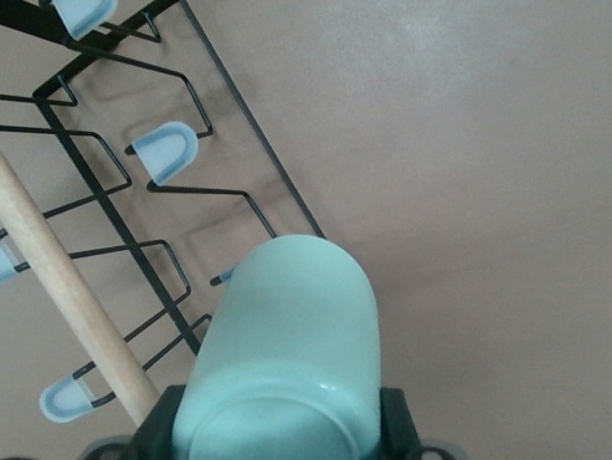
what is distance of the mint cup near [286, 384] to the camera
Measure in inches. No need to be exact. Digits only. 5
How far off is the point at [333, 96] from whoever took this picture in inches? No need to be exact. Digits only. 13
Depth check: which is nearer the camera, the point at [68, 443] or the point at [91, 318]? point at [91, 318]
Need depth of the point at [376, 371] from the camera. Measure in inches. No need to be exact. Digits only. 6
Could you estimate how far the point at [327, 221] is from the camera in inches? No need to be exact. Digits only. 14
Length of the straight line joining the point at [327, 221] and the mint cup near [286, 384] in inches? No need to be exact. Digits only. 9
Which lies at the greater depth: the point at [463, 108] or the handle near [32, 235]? point at [463, 108]
